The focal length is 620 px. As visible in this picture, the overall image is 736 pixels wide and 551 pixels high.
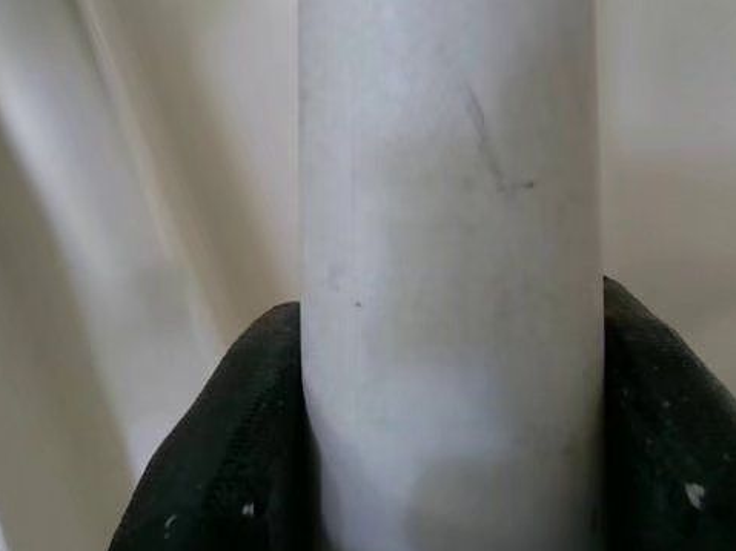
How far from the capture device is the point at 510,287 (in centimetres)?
6.1

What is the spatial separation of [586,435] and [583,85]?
1.47 inches

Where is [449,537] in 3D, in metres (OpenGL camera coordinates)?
(0.008, -0.027, -0.064)

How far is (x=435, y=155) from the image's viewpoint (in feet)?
0.197

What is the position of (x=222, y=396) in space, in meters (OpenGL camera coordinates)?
(-0.016, -0.013, -0.071)

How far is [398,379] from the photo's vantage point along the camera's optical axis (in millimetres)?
63

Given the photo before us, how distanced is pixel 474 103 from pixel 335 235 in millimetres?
20

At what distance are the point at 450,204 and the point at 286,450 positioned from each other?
31mm

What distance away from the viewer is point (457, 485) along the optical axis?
0.063m

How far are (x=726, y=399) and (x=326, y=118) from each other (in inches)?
2.02

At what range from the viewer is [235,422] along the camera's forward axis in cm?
6.7

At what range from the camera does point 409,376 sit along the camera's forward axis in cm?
6.3

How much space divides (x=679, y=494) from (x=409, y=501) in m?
0.026

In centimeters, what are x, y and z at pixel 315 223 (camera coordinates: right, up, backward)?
(-0.6, 0.6, -6.9)

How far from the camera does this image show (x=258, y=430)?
0.065 metres

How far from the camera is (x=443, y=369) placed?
62 millimetres

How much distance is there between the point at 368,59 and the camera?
61 mm
